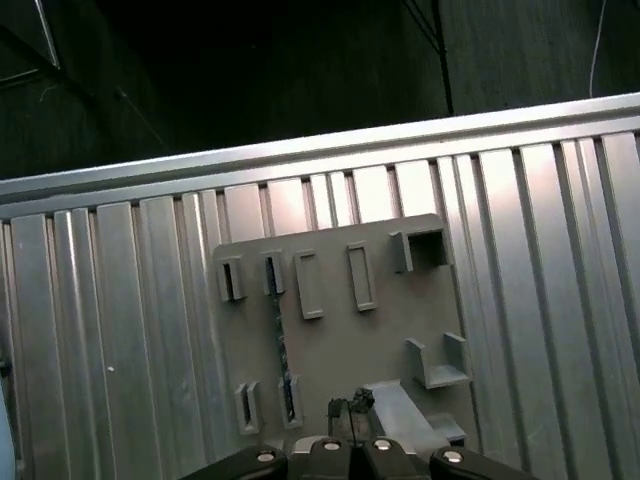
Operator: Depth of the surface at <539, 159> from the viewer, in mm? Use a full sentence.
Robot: The estimated depth of the surface at <539, 159> from the camera is 366 millimetres.
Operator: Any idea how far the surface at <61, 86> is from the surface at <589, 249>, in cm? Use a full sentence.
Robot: The surface at <61, 86> and the surface at <589, 249> sit about 139.7 centimetres from each other.
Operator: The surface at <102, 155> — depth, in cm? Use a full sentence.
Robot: The distance between the lens and the surface at <102, 155> is 116.6 centimetres.
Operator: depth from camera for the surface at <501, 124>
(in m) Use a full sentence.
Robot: The camera sees the surface at <501, 124> at a depth of 0.366 metres.
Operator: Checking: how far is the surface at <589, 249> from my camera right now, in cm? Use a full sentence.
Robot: The depth of the surface at <589, 249> is 36.1 centimetres.
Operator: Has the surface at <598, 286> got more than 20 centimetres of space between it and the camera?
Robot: yes
